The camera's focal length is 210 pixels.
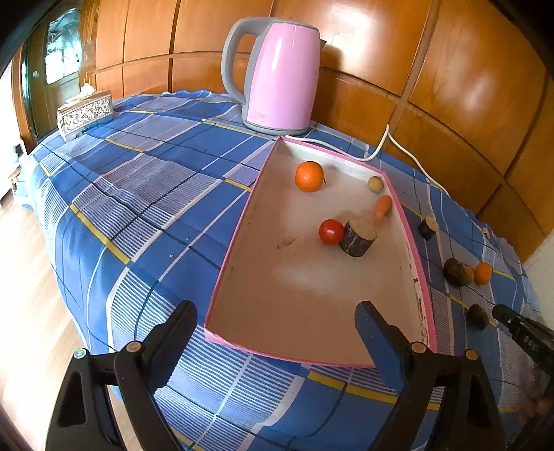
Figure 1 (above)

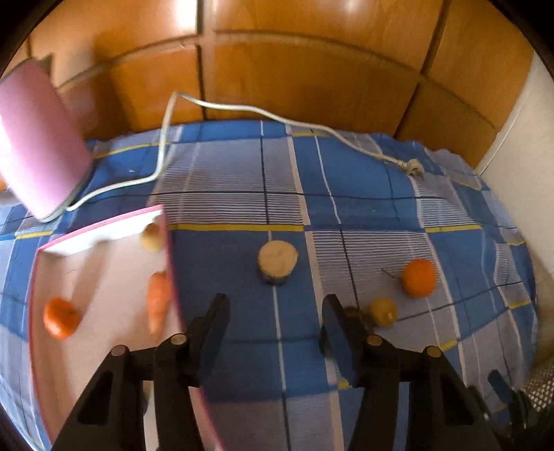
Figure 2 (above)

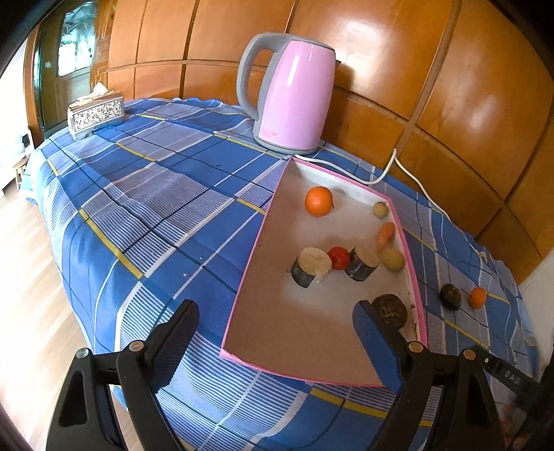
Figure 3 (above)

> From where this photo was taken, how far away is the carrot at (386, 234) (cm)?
27.4 centimetres
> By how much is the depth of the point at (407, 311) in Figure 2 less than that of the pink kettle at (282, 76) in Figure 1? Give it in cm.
11.1 centimetres
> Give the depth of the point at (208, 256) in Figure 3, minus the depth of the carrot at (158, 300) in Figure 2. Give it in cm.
5.8 centimetres
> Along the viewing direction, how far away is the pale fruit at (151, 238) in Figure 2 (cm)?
16.5 centimetres
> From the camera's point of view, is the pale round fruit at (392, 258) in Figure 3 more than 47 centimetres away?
no
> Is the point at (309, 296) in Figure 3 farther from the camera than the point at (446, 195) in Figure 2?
no
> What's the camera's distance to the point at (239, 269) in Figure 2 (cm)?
18.7 centimetres
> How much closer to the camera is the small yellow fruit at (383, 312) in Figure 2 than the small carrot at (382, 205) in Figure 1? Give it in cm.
10.5 centimetres
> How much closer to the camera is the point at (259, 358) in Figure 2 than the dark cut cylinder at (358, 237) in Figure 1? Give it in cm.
4.6 centimetres
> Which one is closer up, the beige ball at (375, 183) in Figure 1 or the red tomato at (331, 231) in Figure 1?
the red tomato
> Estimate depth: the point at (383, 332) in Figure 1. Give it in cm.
7.7 centimetres
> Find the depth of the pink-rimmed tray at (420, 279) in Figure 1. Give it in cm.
17.8 centimetres
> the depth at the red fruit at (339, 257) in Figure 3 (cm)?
20.9 centimetres
